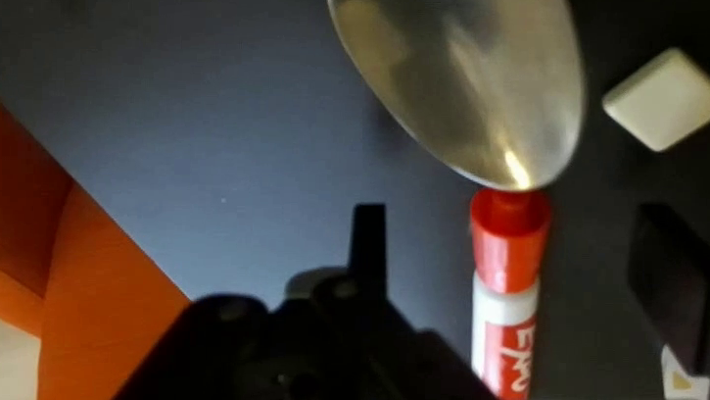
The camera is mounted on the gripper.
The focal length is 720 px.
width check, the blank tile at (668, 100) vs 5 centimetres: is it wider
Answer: No.
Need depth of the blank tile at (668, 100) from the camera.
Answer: Roughly 14.9 centimetres.
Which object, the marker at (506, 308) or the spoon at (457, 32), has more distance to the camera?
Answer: The marker.
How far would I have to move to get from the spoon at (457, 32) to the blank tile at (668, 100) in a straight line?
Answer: Roughly 5.0 centimetres.
